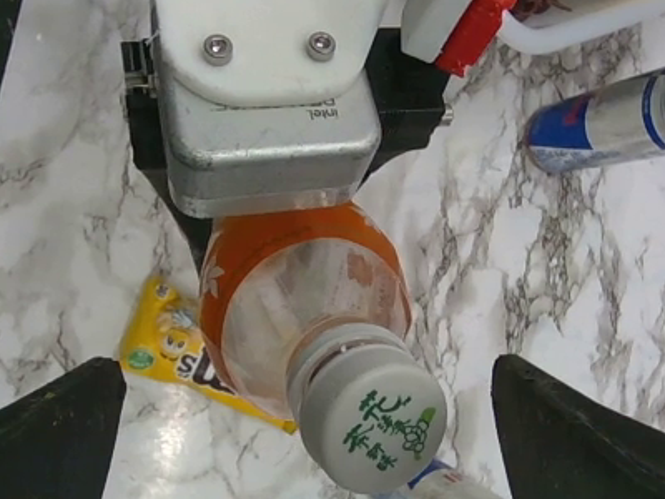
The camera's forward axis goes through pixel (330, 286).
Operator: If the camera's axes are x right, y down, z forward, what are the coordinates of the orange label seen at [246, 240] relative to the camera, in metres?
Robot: (-0.022, -0.012, 0.171)
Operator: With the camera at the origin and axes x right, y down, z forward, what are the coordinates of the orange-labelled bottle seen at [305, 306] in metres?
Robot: (-0.006, 0.005, 0.155)
